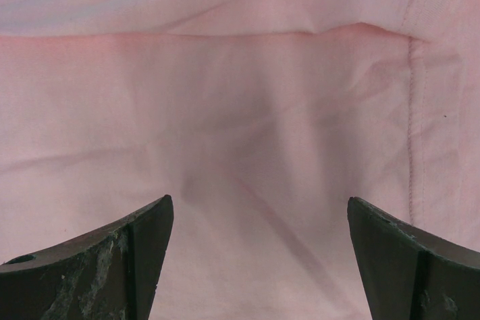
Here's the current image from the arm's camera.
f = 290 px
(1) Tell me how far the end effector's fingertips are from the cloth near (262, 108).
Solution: 5 centimetres
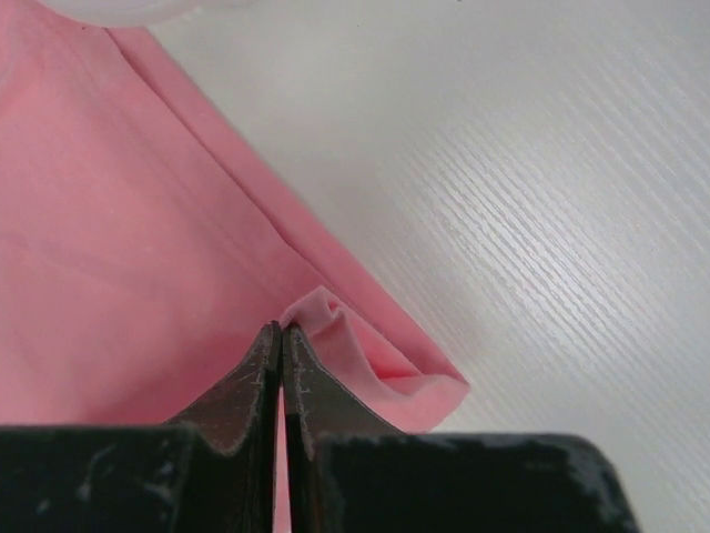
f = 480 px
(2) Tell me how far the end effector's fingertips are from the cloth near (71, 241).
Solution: 13 centimetres
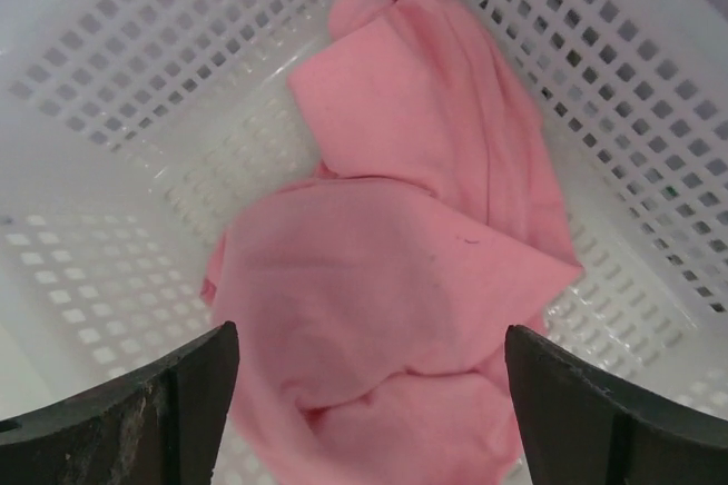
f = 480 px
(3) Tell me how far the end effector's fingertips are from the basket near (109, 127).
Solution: 19 centimetres
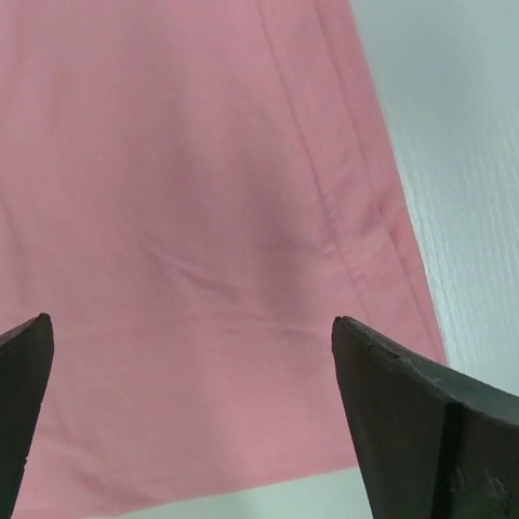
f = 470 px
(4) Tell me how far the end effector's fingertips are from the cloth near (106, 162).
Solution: 11 centimetres
